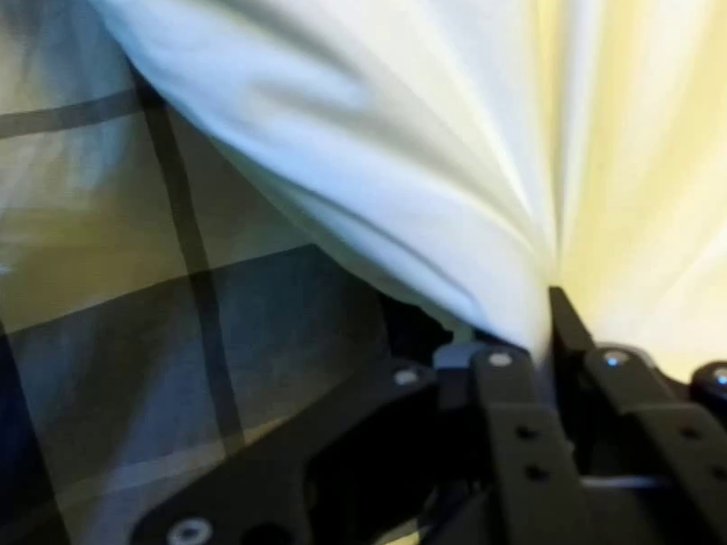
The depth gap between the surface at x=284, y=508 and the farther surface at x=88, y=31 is 6.6 in.
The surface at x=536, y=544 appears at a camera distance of 2.9 in.
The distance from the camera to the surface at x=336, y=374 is 11.8 in.
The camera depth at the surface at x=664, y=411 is 4.0 in.
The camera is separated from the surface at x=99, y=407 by 11.1 in.
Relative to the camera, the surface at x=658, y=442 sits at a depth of 3.7 in.
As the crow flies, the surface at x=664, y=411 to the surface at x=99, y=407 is 9.4 in.
